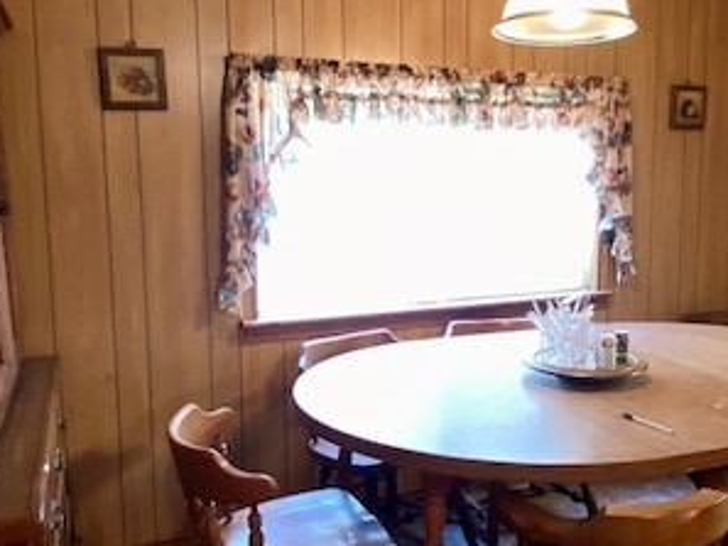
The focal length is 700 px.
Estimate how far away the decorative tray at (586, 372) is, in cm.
196.4
